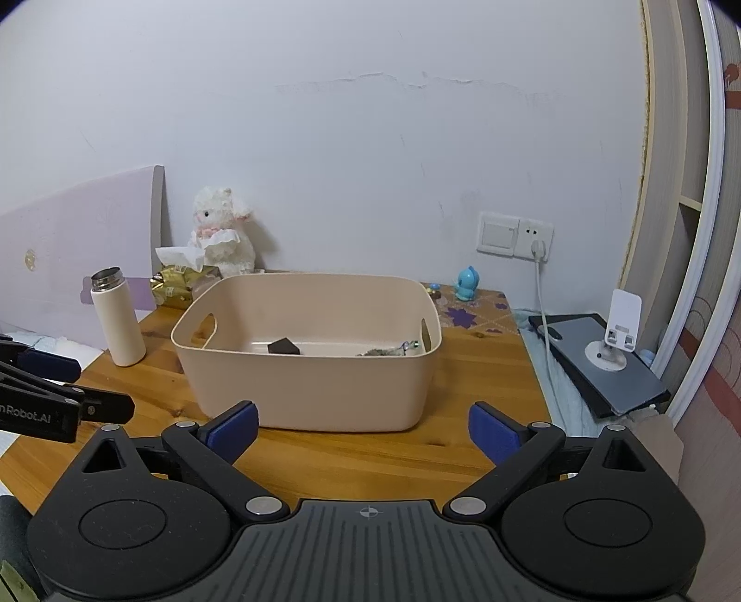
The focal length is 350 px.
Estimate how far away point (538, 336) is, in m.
0.688
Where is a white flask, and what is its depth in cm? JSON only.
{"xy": [111, 297], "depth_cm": 40.2}
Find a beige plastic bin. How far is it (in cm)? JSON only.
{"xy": [335, 316], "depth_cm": 51.3}
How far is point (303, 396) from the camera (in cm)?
33.8
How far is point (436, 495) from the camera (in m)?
0.311
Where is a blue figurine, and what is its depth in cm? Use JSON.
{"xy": [469, 277], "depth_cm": 67.6}
